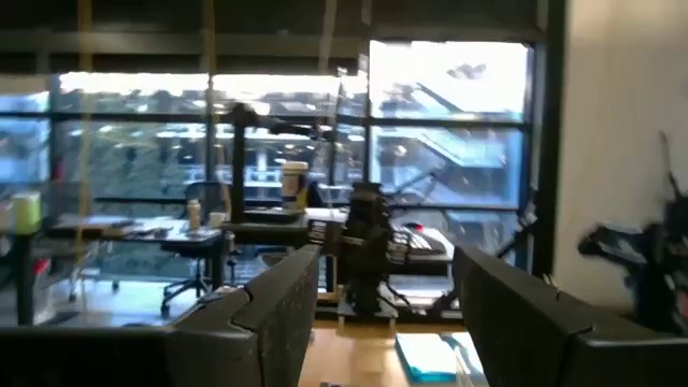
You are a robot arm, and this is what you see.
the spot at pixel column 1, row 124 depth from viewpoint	295 cm
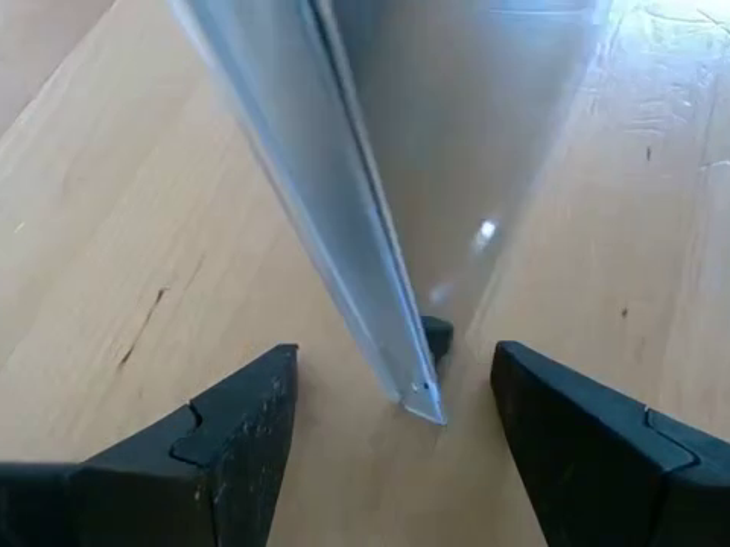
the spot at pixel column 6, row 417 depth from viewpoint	11 cm
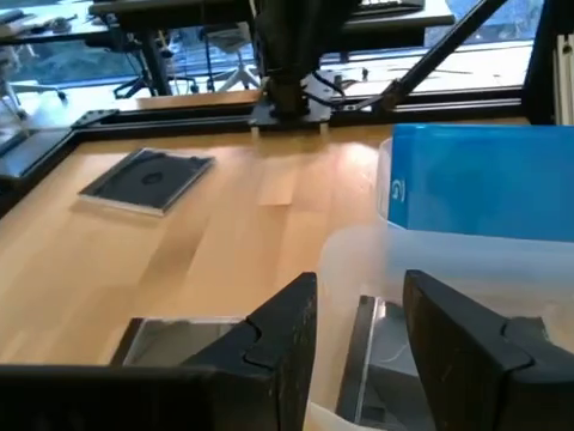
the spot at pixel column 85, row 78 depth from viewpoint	360 cm
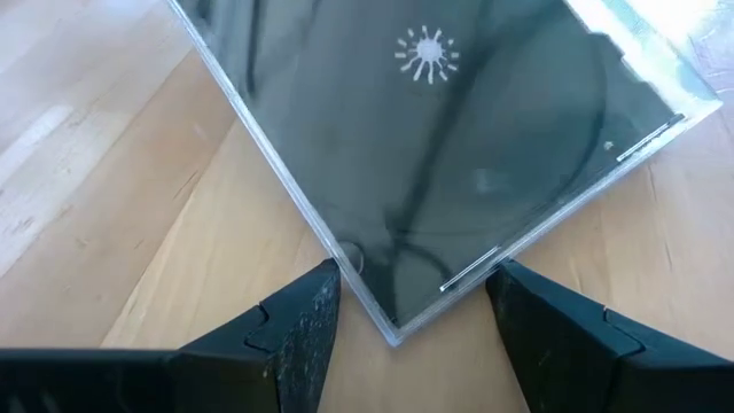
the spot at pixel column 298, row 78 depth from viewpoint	12 cm
